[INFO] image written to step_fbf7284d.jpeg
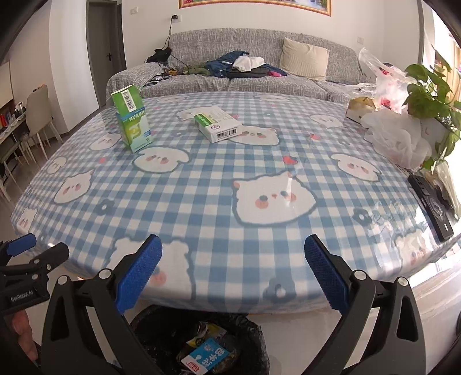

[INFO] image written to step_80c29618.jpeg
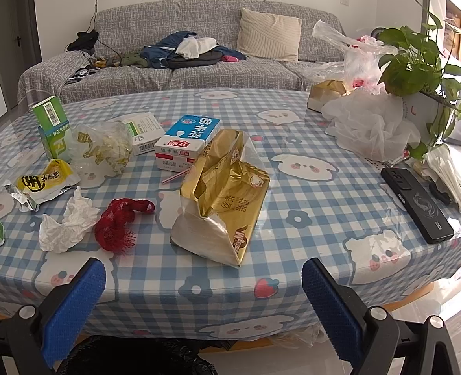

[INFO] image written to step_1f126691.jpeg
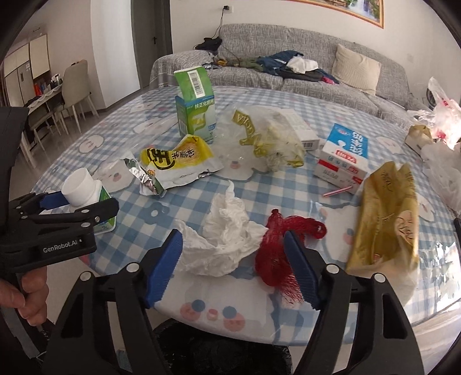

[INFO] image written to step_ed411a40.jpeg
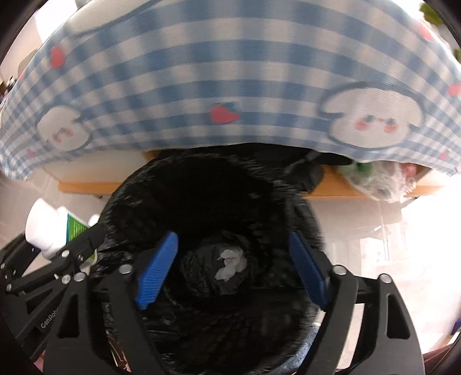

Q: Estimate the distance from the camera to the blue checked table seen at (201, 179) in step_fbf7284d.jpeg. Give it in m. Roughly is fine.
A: 0.23 m
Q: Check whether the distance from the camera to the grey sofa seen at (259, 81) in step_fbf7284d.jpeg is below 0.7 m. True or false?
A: false
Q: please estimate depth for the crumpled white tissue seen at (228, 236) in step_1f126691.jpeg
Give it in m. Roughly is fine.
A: 0.13 m
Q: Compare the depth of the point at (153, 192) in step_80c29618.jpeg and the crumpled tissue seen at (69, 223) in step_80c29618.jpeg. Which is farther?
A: the point at (153, 192) in step_80c29618.jpeg
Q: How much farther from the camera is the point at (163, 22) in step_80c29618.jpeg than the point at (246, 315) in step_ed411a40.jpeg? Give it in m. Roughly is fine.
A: 1.14 m
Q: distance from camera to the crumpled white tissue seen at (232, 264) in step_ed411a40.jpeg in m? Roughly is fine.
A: 0.37 m
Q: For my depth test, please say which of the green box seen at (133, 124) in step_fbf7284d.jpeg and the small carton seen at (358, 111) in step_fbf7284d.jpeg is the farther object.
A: the small carton
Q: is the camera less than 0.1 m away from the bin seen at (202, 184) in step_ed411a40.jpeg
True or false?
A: false
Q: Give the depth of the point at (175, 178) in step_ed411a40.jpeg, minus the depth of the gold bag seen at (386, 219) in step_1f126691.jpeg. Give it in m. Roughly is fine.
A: 0.10 m
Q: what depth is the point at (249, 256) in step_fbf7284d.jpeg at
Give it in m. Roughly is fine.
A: 0.16 m
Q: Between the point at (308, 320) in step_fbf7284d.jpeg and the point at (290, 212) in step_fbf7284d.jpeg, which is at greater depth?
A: the point at (308, 320) in step_fbf7284d.jpeg
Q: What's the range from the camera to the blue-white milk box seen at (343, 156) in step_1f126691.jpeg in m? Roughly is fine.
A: 0.19 m
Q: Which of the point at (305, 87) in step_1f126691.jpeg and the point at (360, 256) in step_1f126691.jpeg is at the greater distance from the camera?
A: the point at (305, 87) in step_1f126691.jpeg
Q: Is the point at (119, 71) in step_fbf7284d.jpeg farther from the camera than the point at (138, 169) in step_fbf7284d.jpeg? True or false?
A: true
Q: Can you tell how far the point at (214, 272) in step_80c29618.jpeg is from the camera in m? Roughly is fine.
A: 0.22 m
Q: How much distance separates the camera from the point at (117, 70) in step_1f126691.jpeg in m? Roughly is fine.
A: 1.76 m
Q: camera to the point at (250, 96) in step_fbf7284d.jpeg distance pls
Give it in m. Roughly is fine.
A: 0.51 m
